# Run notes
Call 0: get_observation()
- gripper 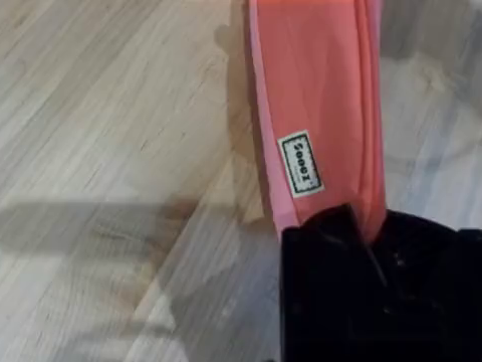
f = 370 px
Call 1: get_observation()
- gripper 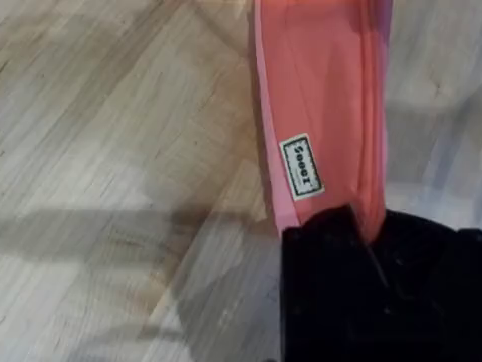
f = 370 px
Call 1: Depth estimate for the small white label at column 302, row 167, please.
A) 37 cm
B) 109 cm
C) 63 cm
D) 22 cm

D

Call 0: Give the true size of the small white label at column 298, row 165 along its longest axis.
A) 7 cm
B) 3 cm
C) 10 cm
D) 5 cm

B

